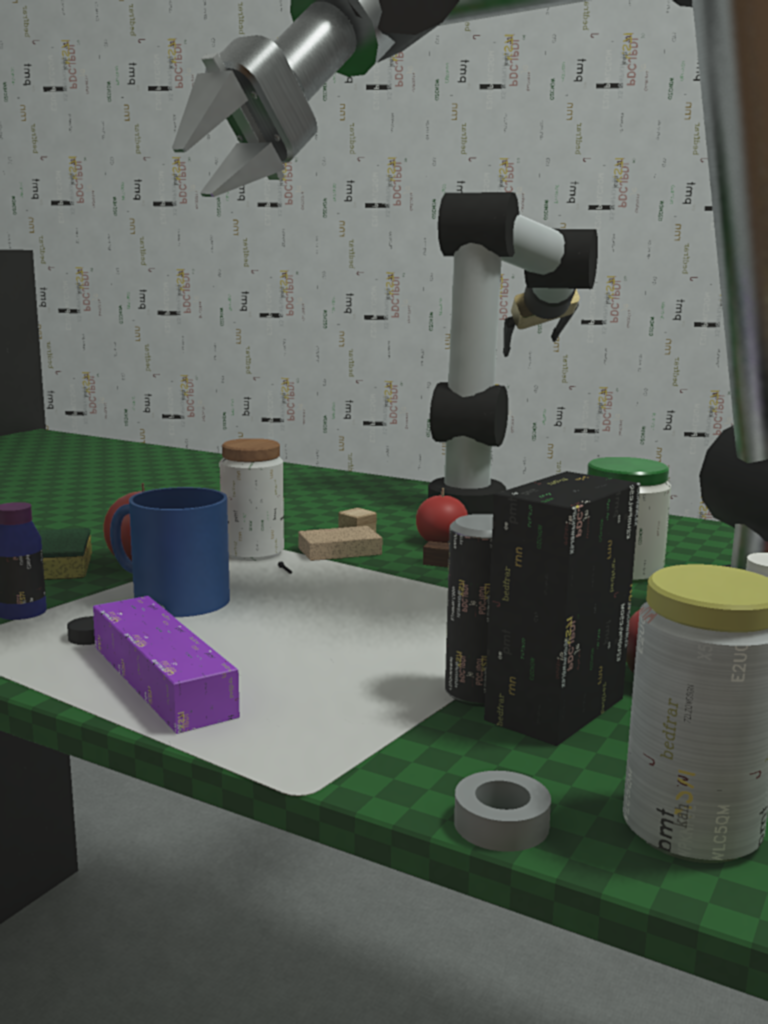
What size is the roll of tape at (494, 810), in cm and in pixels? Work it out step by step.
Physical span ≈ 5.3 cm
Edge pixels: (455, 809), (549, 813)
Span in pixels = sqrt((549 - 455)^2 + (813 - 809)^2) = 94 px
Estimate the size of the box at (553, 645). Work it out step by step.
Physical span ≈ 19.3 cm
Edge pixels: (546, 742), (568, 471)
Span in pixels = sqrt((568 - 546)^2 + (742 - 471)^2) = 272 px
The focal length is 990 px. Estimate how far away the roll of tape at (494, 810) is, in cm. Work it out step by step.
Distance = focal length * physical span / span in pixels = 990 * 5.3 / 94 = 55.8 cm
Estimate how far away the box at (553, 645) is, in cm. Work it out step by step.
Distance = focal length * physical span / span in pixels = 990 * 19.3 / 272 = 70.2 cm
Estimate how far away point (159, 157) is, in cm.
327.5
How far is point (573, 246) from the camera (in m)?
1.252
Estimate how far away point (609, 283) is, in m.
3.196
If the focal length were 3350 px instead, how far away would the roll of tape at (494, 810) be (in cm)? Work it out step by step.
Distance = focal length * physical span / span in pixels = 3350 * 5.3 / 94 = 188.9 cm
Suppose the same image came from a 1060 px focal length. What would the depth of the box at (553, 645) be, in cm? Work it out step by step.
Distance = focal length * physical span / span in pixels = 1060 * 19.3 / 272 = 75.2 cm
